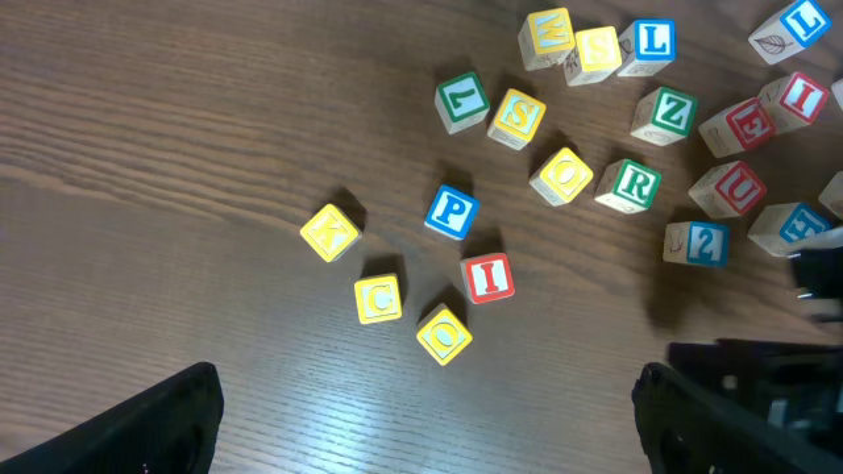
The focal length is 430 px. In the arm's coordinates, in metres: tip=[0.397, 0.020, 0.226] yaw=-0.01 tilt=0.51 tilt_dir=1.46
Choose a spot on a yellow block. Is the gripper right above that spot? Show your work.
Yellow block: pixel (376, 290)
Spot straight below the gripper: (406, 297)
Gap right in the image ~ -0.022 m
Gap up in the image ~ 0.008 m
Image right, in the arm's axes = (cos(yaw), sin(yaw)) = (cos(-0.01), sin(-0.01)) = (1.000, -0.010)
Image up, in the arm's axes = (-sin(yaw), cos(yaw)) = (0.010, 1.000)
Move = gap right * image right + gap up * image up = -0.022 * (1.000, -0.010) + 0.008 * (0.010, 1.000) = (-0.022, 0.008) m
Goal = tip + move = (0.397, 0.020) + (-0.022, 0.008) = (0.375, 0.028) m
Length of the move = sqrt((-0.022)**2 + 0.008**2) = 0.023 m
Lined up (within 0.02 m)? 0.023 >= 0.02, so no
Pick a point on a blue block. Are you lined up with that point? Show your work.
Blue block: pixel (455, 208)
Spot straight below the gripper: (406, 297)
Gap right in the image ~ 0.032 m
Gap up in the image ~ 0.065 m
Image right, in the arm's axes = (cos(yaw), sin(yaw)) = (cos(-0.01), sin(-0.01)) = (1.000, -0.010)
Image up, in the arm's axes = (-sin(yaw), cos(yaw)) = (0.010, 1.000)
Move = gap right * image right + gap up * image up = 0.032 * (1.000, -0.010) + 0.065 * (0.010, 1.000) = (0.033, 0.065) m
Goal = tip + move = (0.397, 0.020) + (0.033, 0.065) = (0.430, 0.085) m
Length of the move = sqrt(0.033**2 + 0.065**2) = 0.073 m
Lined up (within 0.02 m)? 0.073 >= 0.02, so no
